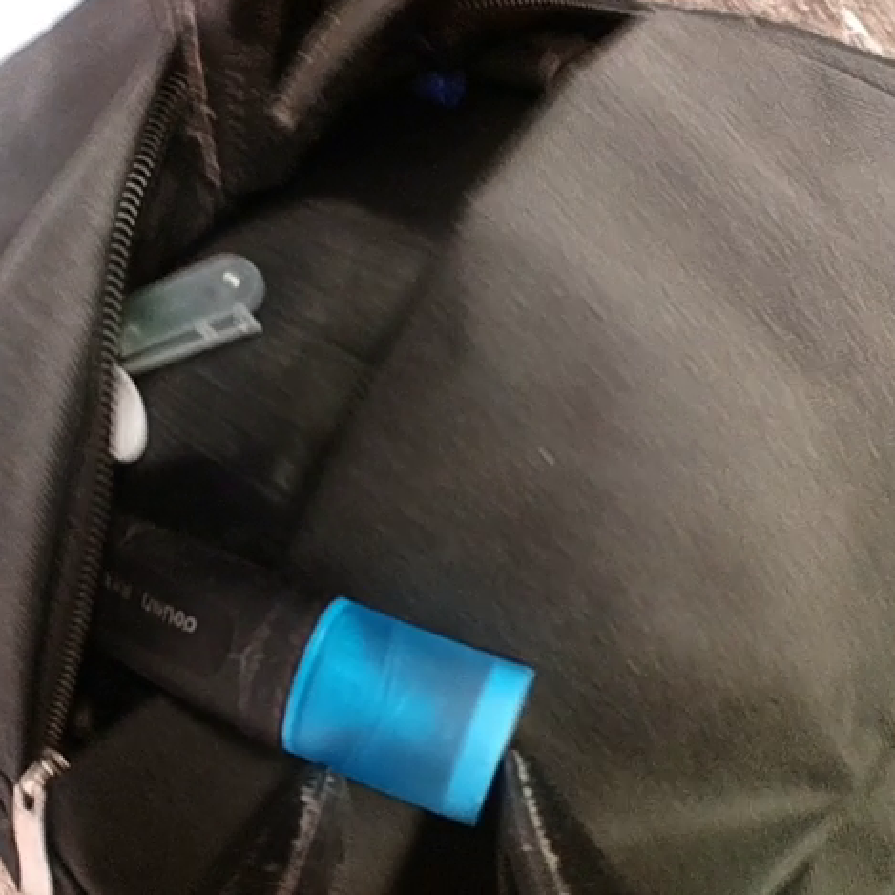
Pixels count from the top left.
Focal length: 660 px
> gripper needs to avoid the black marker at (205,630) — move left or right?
right
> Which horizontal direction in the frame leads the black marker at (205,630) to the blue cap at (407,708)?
right
